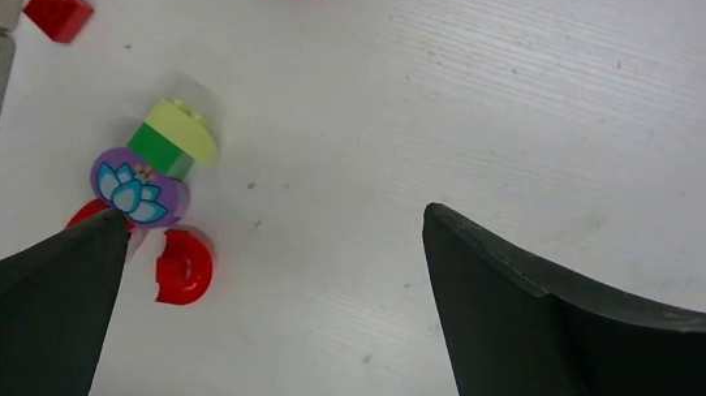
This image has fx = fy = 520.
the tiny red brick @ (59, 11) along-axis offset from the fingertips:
21 centimetres
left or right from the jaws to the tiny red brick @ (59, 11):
left
